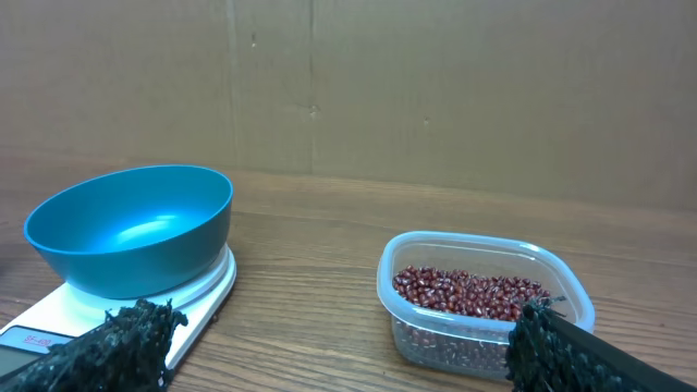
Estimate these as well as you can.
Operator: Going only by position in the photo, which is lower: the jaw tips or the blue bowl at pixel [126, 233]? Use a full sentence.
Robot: In the photo, the jaw tips appear lower than the blue bowl at pixel [126, 233].
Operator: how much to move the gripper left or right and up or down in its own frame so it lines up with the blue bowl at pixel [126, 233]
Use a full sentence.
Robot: In gripper coordinates, pointing the fingers straight at the blue bowl at pixel [126, 233] calls for a shift of 24 centimeters left and 12 centimeters down.
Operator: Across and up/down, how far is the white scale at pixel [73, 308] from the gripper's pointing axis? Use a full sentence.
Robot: To line the gripper up with the white scale at pixel [73, 308] in its own frame, it should move 24 centimeters left and 15 centimeters down.
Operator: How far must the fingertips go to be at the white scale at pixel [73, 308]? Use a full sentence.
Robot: The white scale sits 33 centimeters from the gripper's fingertips.
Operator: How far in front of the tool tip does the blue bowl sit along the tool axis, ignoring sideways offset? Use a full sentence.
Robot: The approach-axis offset between the TCP and the blue bowl is 25 centimeters.
